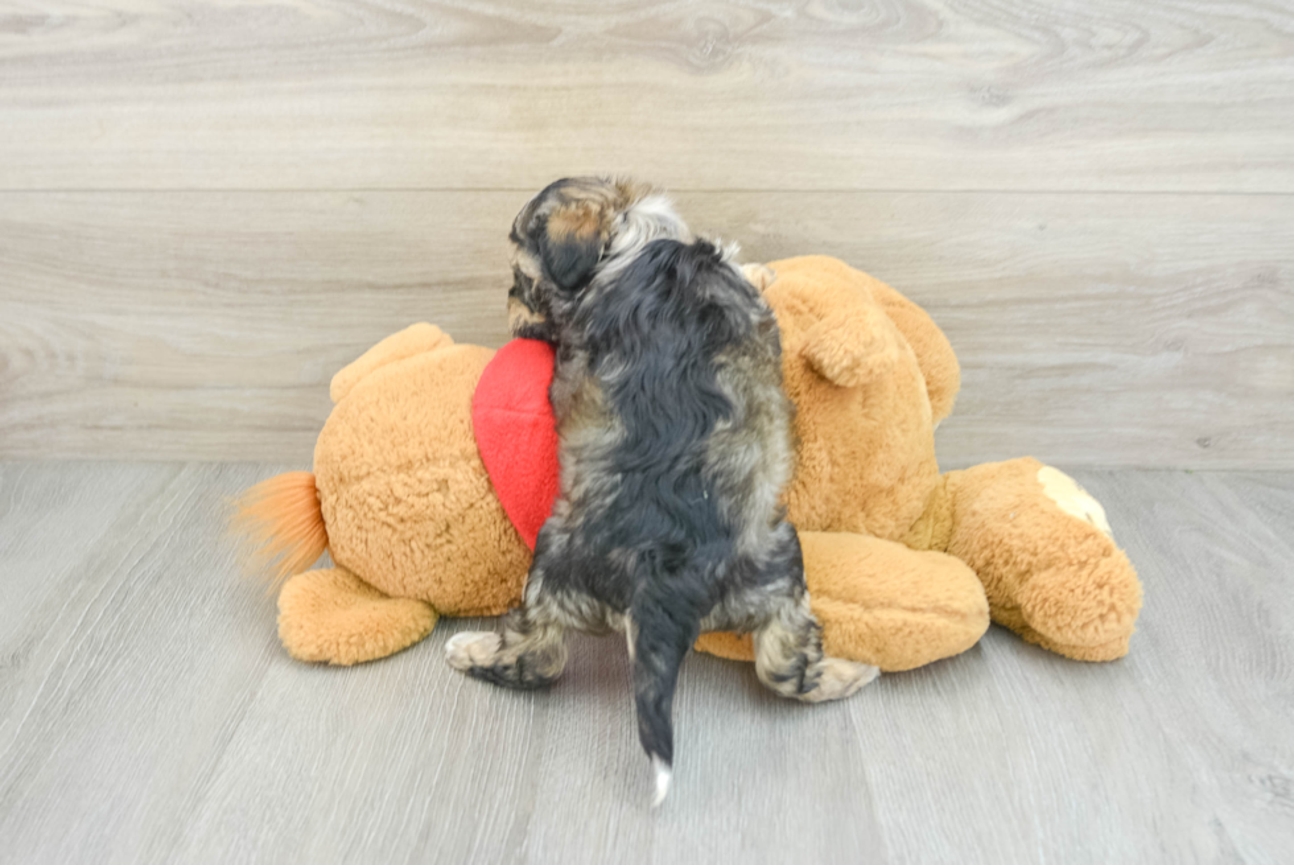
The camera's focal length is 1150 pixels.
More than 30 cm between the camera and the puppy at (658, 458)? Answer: yep
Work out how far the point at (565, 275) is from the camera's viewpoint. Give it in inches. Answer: Estimated at 24.2 in.
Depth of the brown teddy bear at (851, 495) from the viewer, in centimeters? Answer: Its depth is about 65.0 cm.
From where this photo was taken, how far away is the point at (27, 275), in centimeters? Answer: The point at (27, 275) sits about 80.8 cm away.
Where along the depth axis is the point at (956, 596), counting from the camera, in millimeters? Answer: I'd estimate 618 mm.
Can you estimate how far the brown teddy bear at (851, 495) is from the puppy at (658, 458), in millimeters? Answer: Somewhere around 139 mm.
